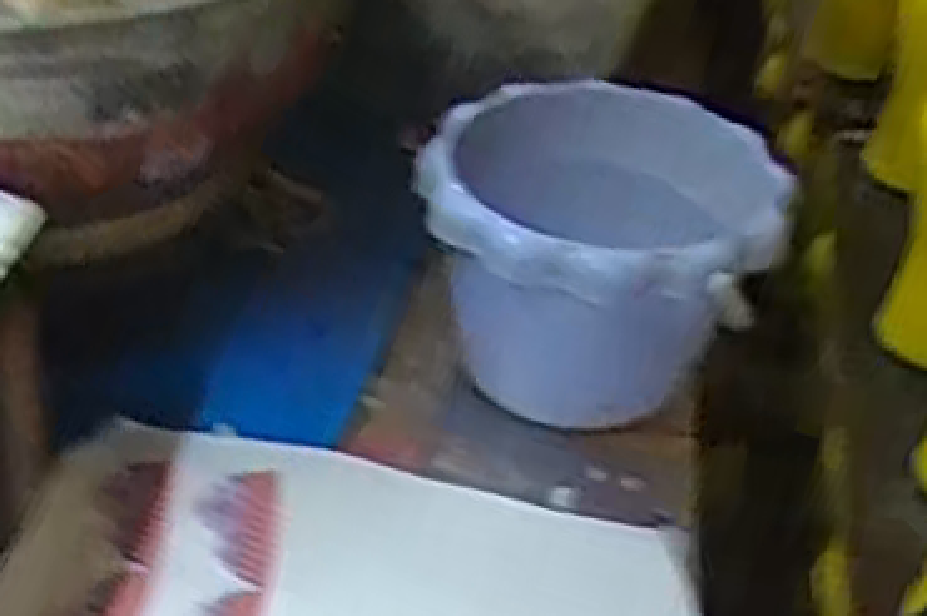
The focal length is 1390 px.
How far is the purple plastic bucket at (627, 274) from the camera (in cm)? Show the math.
Endpoints: (412, 186), (793, 186)
True span ≈ 17.3 cm
Span in the image = 793 − 412 = 381 px
Depth = focal length × true span ÷ span in the image = 1390 × 17.3 ÷ 381 = 63.1 cm
